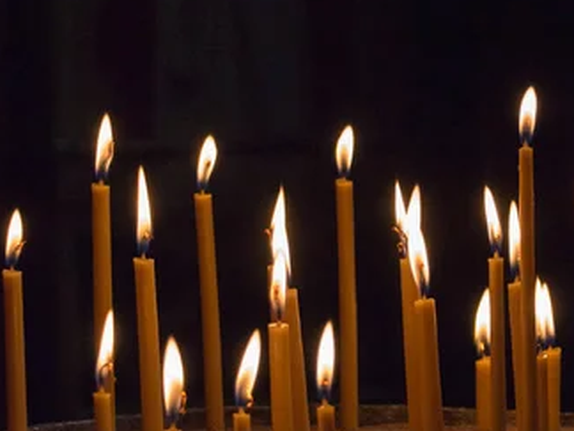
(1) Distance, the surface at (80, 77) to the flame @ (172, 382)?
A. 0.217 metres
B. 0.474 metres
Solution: B. 0.474 metres
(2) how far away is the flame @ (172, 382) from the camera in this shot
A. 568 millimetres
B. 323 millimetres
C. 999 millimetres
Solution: C. 999 millimetres
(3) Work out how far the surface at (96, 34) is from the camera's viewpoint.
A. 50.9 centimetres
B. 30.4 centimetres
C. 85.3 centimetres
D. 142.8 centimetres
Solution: D. 142.8 centimetres
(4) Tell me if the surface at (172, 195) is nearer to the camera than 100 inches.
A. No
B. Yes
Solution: B. Yes
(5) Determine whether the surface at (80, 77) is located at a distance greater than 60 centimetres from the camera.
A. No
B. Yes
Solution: B. Yes
